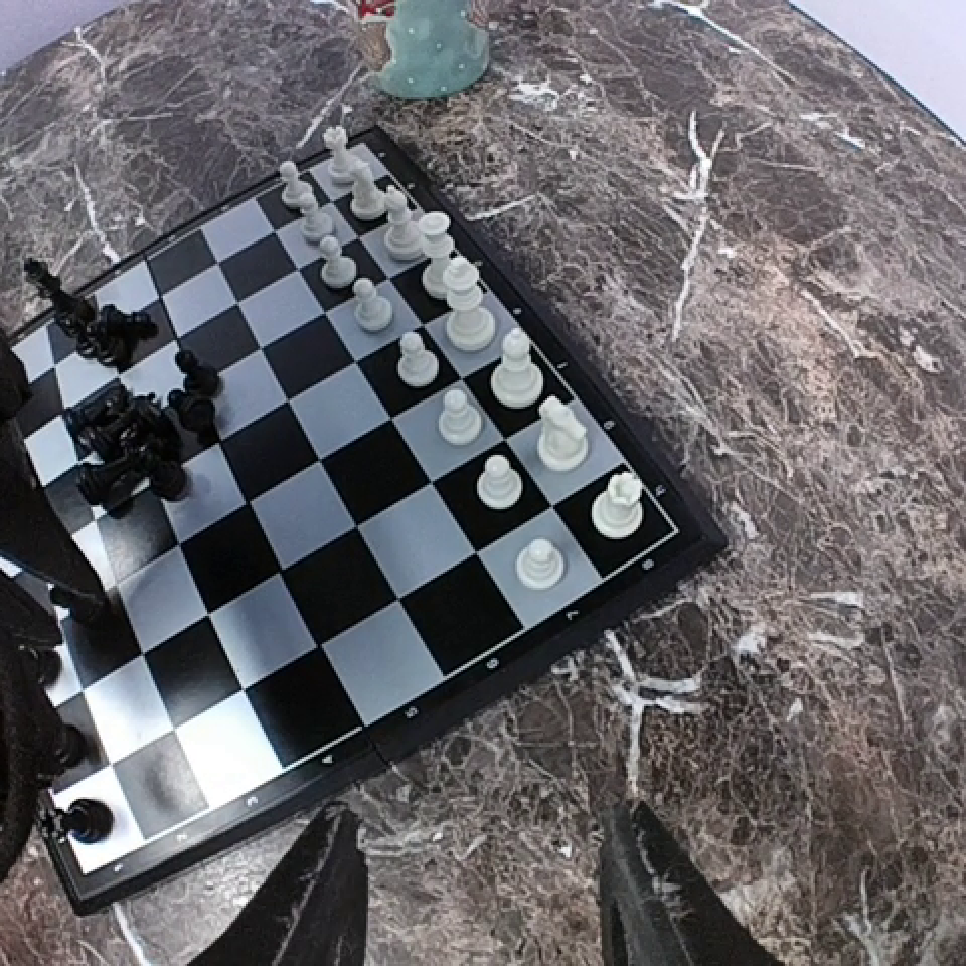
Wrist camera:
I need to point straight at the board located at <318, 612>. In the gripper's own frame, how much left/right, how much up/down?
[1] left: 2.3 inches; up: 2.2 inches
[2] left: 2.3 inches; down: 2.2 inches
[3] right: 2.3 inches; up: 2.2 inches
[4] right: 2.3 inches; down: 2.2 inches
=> 2
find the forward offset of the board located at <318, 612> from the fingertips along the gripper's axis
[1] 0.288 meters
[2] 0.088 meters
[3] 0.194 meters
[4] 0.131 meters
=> 4
